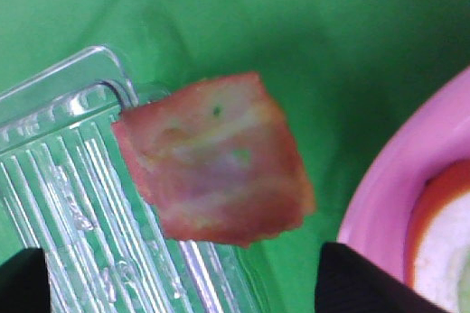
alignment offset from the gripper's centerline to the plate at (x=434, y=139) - right: 8.4 centimetres, then up: 2.6 centimetres
